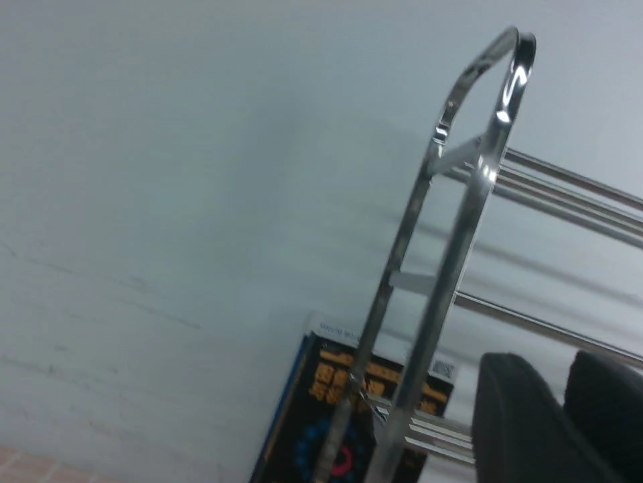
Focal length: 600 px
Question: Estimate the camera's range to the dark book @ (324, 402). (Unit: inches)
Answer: It's 30.7 inches away.

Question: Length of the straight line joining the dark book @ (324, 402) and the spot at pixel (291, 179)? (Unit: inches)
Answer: Roughly 12.4 inches in a straight line.

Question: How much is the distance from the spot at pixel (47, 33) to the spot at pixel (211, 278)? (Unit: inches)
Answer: It's about 16.0 inches.

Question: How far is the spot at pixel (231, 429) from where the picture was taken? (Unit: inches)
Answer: Depth: 33.3 inches.

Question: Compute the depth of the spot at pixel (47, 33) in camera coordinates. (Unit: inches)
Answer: The spot at pixel (47, 33) sits about 33.1 inches away.

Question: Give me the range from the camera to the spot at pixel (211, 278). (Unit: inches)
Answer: It's about 33.7 inches away.

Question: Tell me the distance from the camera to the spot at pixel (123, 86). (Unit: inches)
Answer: About 33.5 inches from the camera.

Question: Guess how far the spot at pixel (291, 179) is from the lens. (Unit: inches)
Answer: It's about 34.2 inches away.

